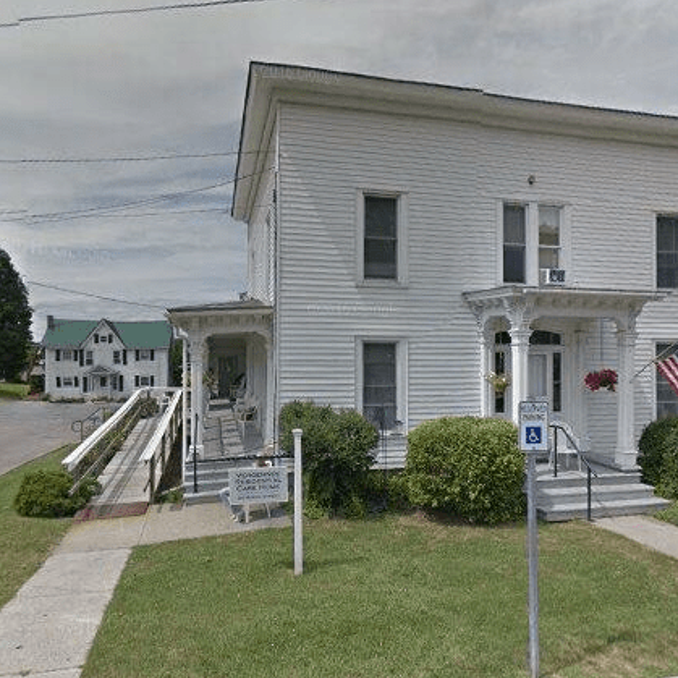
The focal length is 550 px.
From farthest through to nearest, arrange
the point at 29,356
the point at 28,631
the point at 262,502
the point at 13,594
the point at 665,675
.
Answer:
the point at 29,356 → the point at 262,502 → the point at 13,594 → the point at 28,631 → the point at 665,675

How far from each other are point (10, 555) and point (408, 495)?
19.3 feet

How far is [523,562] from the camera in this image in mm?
6740

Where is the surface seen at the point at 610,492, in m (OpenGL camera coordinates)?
(4.77, -2.70, -9.66)

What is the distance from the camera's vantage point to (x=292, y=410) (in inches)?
380

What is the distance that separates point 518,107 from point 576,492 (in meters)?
7.53

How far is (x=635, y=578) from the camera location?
6.24 meters

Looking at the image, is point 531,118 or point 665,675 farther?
point 531,118

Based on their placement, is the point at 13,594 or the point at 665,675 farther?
the point at 13,594

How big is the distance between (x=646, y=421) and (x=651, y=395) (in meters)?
0.58

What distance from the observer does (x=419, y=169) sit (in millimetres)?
10957

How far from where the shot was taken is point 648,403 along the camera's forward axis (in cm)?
1208

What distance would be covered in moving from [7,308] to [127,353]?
42.1 ft

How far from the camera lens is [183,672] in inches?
168

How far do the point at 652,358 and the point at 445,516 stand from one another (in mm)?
6521

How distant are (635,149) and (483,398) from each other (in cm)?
654

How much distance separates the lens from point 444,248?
36.3ft

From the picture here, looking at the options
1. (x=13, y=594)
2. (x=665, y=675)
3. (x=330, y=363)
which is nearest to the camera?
(x=665, y=675)

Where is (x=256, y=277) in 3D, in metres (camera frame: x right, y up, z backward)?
(-2.33, 1.73, -15.64)

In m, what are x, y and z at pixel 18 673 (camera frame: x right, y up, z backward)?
(-2.61, -2.73, -4.38)

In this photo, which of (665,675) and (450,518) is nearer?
(665,675)

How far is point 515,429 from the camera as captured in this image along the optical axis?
353 inches

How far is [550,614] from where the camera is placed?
525 centimetres
